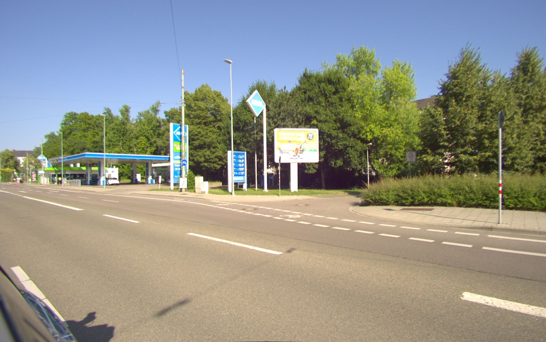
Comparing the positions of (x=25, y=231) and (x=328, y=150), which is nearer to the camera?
(x=25, y=231)

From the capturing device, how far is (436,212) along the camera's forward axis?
36.5 feet

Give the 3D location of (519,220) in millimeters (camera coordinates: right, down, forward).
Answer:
(7711, 1504, 8723)

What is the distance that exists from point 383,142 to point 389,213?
19.8 m

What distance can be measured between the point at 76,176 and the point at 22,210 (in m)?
64.1

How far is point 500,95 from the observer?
598 inches

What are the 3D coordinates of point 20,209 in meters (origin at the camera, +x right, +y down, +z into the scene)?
(-13.16, 2.03, 15.06)

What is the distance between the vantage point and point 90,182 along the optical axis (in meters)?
57.7

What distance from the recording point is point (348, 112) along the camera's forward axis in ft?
83.0

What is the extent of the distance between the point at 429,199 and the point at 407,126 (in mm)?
19538

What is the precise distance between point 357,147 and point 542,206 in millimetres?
16819

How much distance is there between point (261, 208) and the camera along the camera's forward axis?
577 inches

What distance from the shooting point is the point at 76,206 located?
1655cm

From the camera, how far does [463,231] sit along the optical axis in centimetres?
790

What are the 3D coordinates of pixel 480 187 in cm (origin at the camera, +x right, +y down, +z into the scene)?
(858, 69, 1151)

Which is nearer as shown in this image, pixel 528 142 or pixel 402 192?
pixel 402 192

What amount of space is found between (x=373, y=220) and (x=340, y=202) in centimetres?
867

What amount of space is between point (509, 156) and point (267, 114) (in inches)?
658

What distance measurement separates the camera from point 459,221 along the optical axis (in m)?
9.04

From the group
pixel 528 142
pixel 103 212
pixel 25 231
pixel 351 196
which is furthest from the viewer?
pixel 351 196

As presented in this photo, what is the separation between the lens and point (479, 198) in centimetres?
1135

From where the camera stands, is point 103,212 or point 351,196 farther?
point 351,196

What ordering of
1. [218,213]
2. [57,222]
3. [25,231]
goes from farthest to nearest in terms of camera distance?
[218,213]
[57,222]
[25,231]
